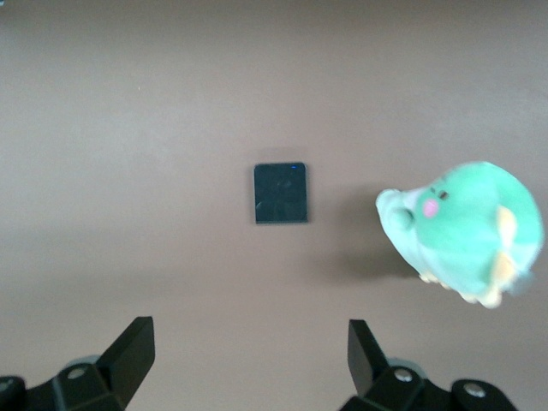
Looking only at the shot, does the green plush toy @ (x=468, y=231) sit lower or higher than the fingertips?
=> higher
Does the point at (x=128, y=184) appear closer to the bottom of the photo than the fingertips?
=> no
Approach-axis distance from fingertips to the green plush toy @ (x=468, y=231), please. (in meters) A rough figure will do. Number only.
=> 0.12
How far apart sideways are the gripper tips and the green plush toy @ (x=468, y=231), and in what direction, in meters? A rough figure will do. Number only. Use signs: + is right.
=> +0.18
